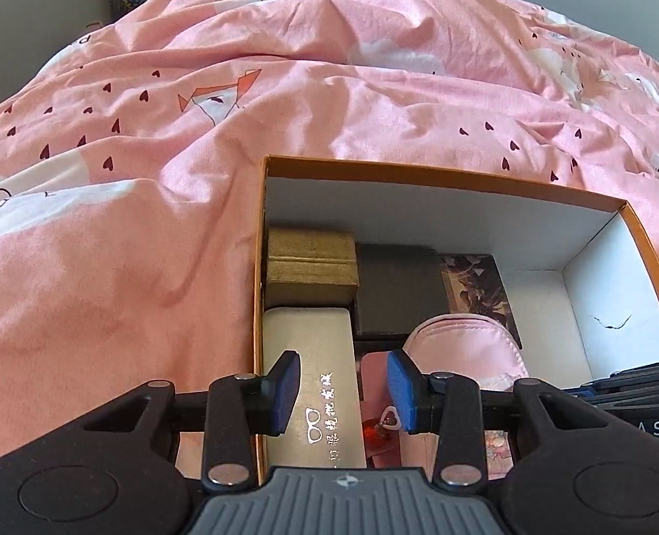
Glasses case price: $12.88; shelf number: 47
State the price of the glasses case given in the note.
$12.88

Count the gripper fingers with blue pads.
two

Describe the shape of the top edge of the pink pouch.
rounded, like an arch

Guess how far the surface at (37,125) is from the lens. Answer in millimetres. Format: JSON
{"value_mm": 292}

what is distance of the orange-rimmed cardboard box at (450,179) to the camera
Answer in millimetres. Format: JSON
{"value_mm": 242}

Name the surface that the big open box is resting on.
a pink patterned bedspread

